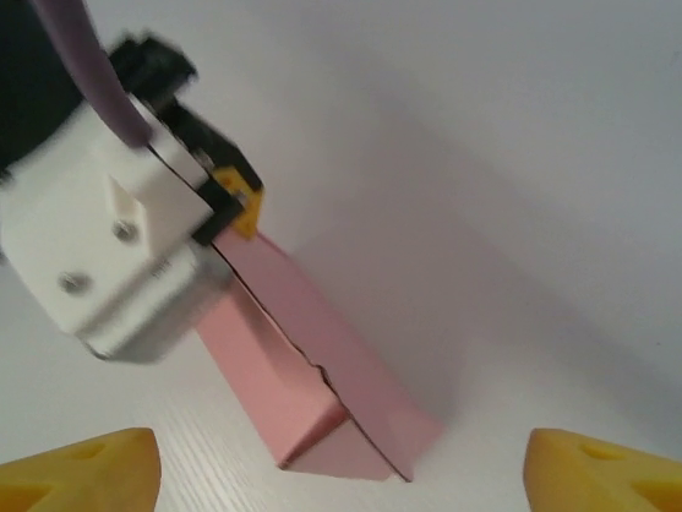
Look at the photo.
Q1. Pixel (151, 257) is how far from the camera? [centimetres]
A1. 13.4 cm

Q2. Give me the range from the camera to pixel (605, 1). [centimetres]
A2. 33.7 cm

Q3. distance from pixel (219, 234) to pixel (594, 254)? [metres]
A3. 0.216 m

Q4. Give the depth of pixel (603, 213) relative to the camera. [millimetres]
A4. 275 mm

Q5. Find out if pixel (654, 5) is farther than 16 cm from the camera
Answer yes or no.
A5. yes

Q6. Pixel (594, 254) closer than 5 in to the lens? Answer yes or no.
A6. no

